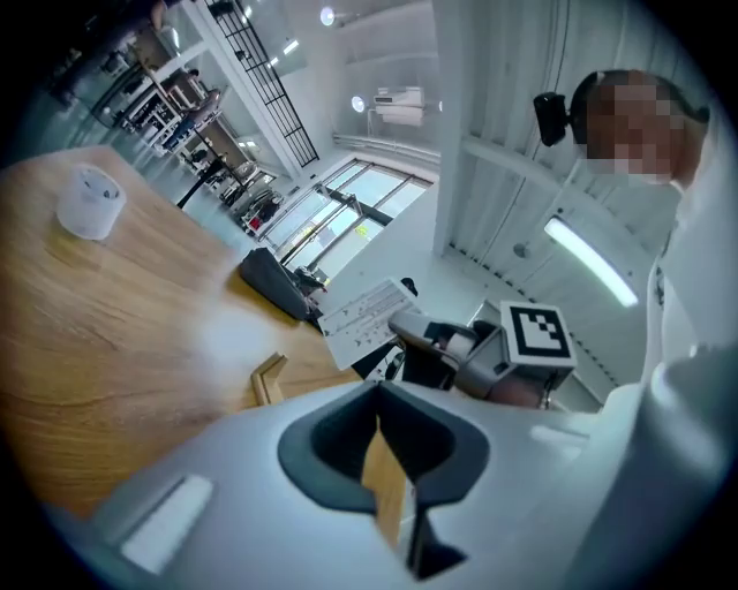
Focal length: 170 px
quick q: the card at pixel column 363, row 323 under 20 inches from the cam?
yes
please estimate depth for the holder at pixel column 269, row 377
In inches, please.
9.8 inches
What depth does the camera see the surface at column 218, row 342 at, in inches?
8.9 inches
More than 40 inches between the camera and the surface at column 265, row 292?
no
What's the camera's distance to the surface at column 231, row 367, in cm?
21.3 centimeters
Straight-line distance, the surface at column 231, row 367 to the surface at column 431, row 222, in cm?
358.5 centimeters
